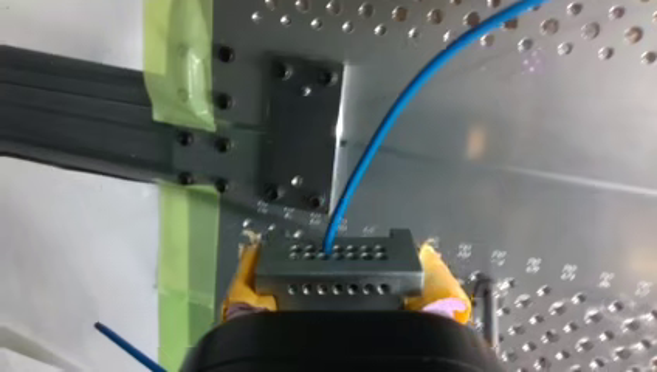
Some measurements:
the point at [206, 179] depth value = 33.5 cm.
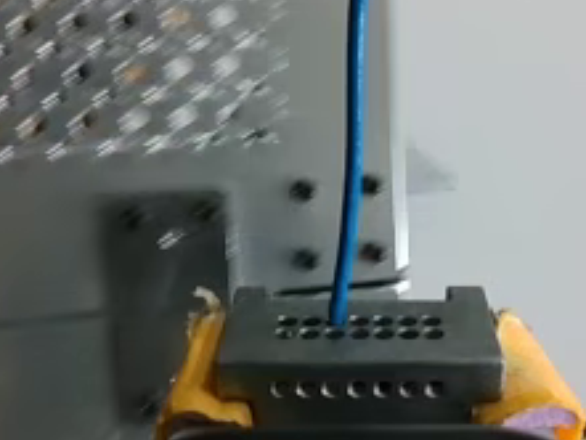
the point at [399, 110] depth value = 35.9 cm.
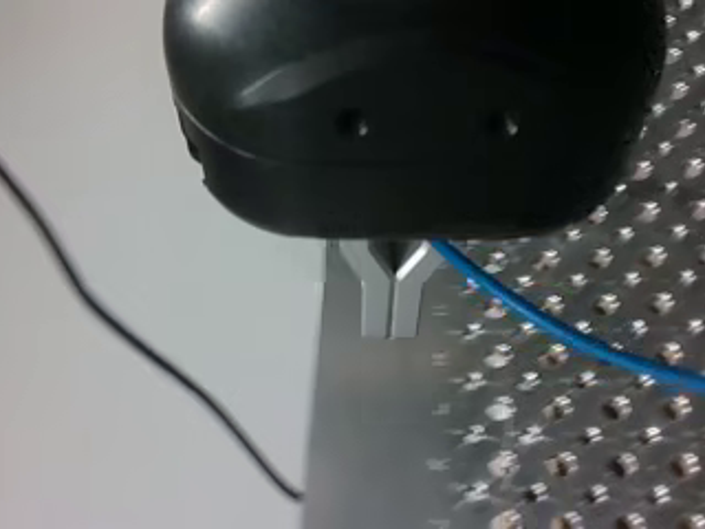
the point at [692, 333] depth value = 25.1 cm.
